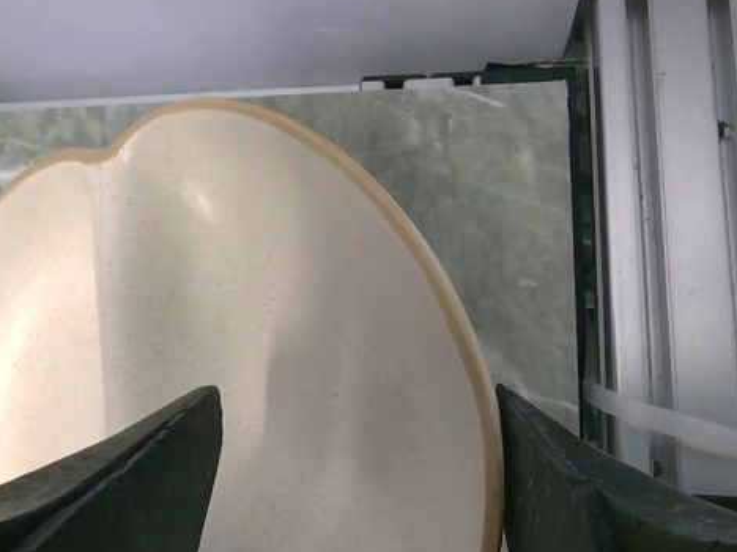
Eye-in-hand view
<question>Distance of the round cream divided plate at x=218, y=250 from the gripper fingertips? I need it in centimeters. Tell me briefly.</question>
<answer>roughly 6 centimeters</answer>
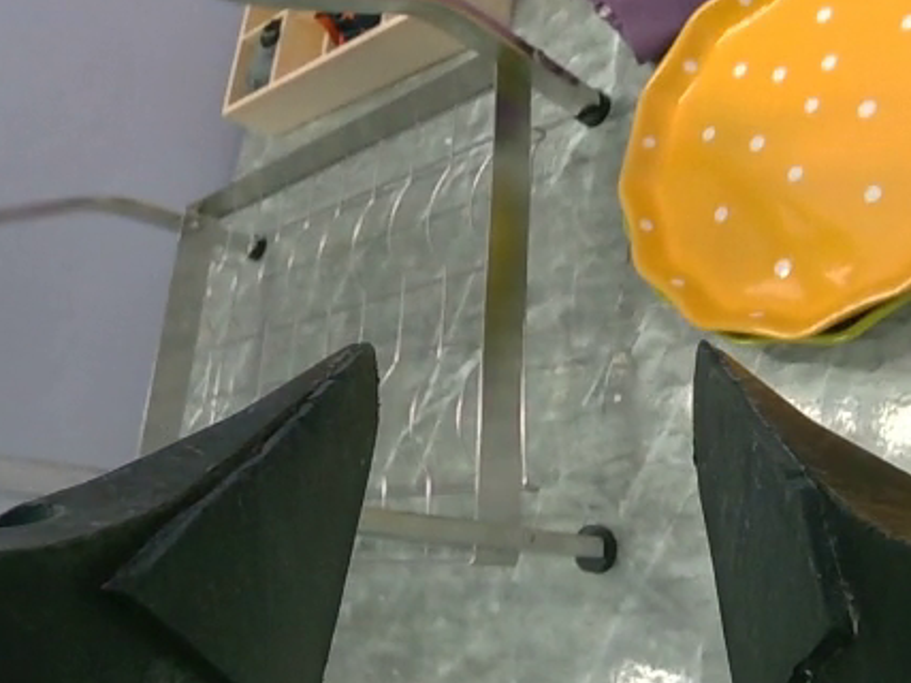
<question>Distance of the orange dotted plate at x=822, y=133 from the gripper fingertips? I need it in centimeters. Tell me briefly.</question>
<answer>roughly 28 centimeters</answer>
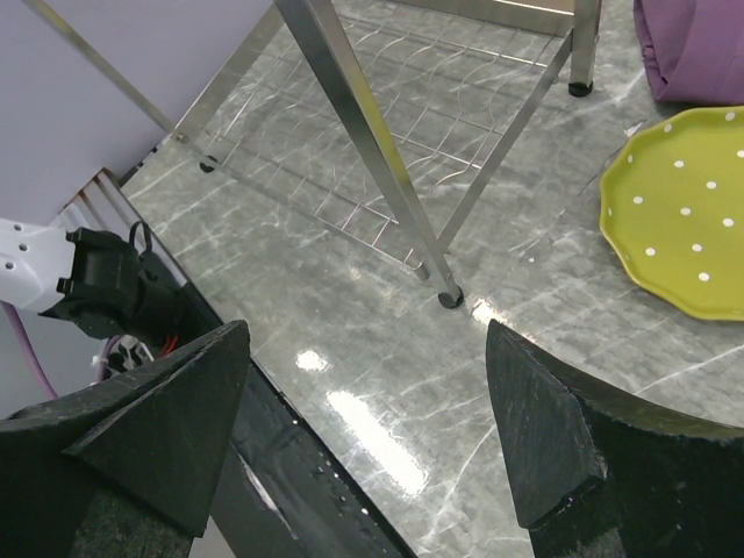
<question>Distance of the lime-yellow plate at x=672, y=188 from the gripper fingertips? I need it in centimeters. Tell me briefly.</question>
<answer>roughly 37 centimeters</answer>
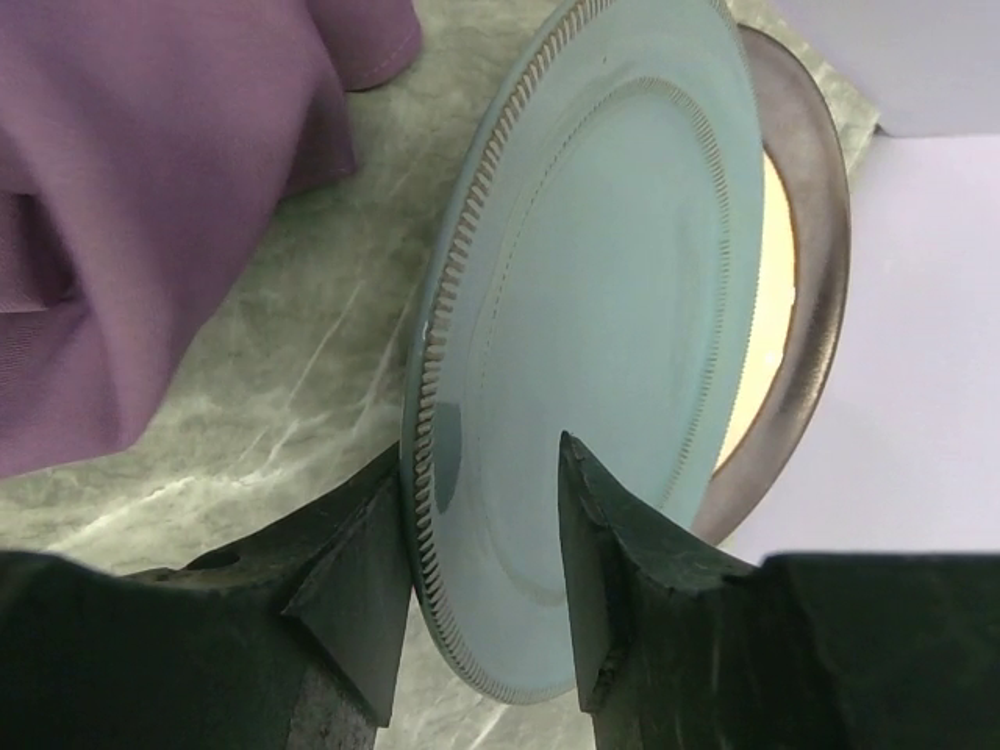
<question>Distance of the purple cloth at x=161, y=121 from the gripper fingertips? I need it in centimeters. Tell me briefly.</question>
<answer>roughly 9 centimeters</answer>
